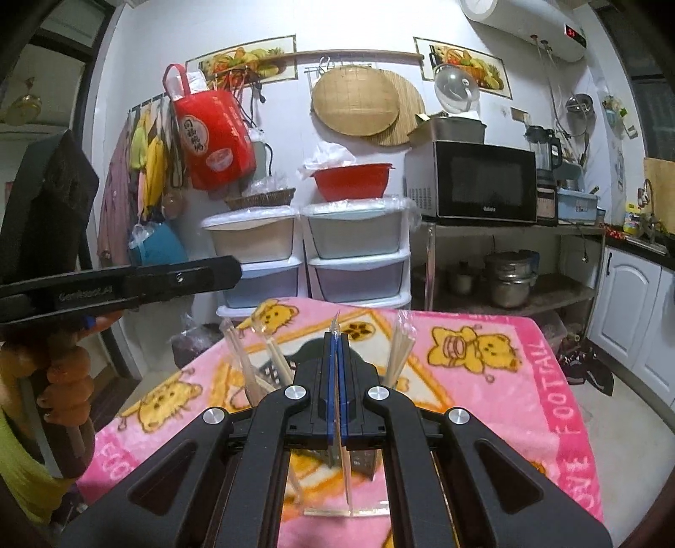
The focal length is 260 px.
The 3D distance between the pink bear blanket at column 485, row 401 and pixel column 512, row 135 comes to 54 inches.
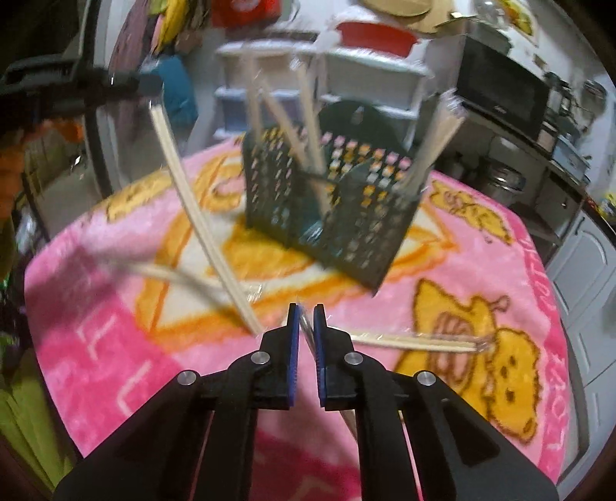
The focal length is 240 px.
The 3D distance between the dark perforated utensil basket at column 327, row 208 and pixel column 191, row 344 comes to 6 inches.
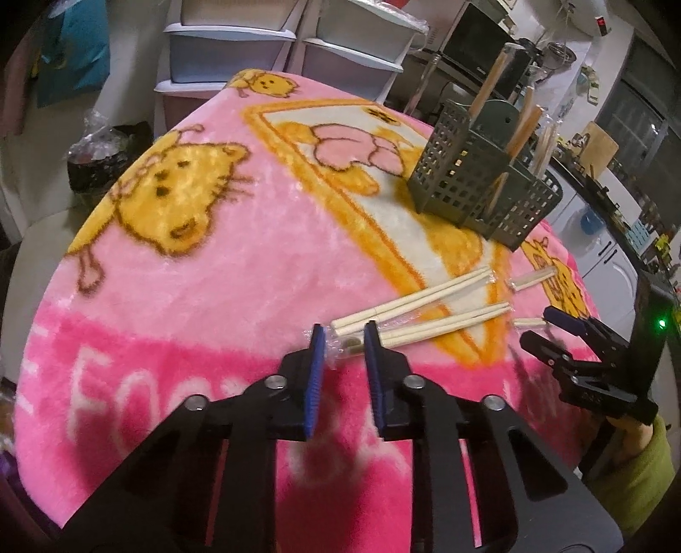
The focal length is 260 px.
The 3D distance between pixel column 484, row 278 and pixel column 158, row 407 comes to 11 inches.
